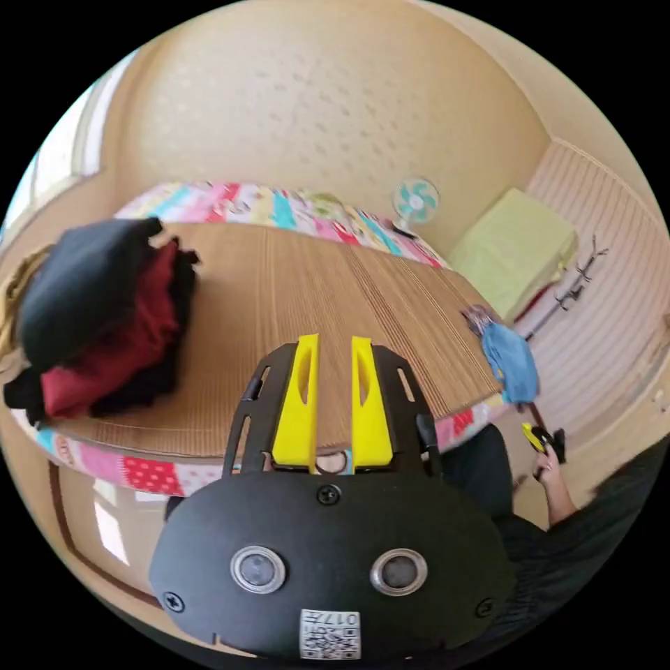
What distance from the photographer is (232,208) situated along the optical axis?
2.536ft

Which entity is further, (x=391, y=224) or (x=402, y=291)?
(x=391, y=224)

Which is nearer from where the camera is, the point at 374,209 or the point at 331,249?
the point at 331,249

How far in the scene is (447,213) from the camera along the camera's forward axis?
1461 mm

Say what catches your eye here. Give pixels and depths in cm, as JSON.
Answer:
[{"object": "wooden board", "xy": [336, 293], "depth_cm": 57.3}, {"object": "blue cloth", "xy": [513, 366], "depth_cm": 62.0}]

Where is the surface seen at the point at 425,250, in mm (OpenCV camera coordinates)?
(641, -670, 1263)

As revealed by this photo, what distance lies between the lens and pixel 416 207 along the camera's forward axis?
46.44 inches

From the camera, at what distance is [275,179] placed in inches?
42.41

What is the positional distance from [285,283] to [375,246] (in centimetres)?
65.5

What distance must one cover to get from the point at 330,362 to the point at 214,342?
24.3cm

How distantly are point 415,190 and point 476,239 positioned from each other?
3.378ft

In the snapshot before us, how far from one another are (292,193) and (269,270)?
102.0 centimetres

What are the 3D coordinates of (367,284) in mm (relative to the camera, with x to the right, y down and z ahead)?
(106, -203, 668)

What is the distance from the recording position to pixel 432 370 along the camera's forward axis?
1.662 ft

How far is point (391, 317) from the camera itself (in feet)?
1.946

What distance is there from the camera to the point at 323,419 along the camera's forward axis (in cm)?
33.1

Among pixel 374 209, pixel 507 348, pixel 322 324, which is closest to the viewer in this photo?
pixel 322 324

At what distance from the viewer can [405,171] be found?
1.143 m
